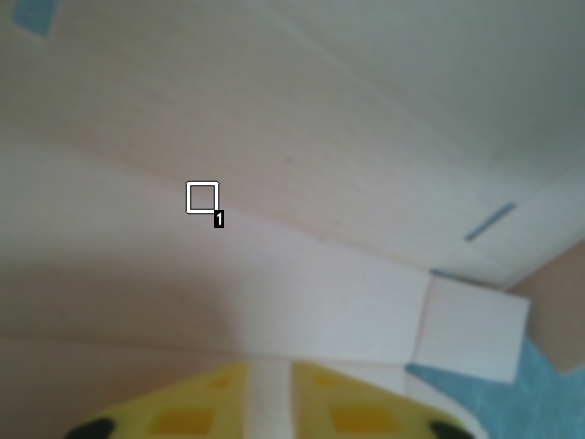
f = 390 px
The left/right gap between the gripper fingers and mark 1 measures 1.7 cm left.
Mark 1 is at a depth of 9.6 cm.
